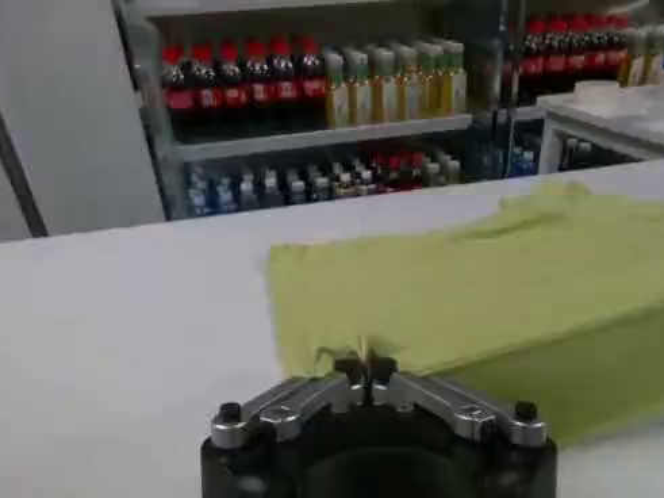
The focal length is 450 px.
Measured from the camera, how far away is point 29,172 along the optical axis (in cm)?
172.5

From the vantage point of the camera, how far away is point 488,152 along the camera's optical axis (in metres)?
1.322

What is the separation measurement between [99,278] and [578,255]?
49.1cm

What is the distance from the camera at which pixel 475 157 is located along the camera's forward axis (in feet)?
4.549

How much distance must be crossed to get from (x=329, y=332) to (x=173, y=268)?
209 millimetres

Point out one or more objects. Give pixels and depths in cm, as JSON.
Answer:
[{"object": "T-shirt", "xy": [538, 271], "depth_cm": 42.3}]

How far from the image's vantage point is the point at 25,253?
1.741 ft

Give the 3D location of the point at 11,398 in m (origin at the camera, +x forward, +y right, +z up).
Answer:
(0.321, -0.232, -0.108)

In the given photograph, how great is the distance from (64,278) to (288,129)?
89.0cm

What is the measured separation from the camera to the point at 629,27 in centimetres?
141.2

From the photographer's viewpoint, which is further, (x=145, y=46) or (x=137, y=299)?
(x=145, y=46)

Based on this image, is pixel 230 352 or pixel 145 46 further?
pixel 145 46

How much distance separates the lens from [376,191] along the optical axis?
1399 millimetres

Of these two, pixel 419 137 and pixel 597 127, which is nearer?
pixel 597 127

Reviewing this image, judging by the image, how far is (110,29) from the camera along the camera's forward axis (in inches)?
61.39

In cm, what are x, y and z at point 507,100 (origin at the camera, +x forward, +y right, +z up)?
(125.7, 49.7, 41.8)

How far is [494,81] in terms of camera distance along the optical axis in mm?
1230

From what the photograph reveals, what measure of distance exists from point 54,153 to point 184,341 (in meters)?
1.695
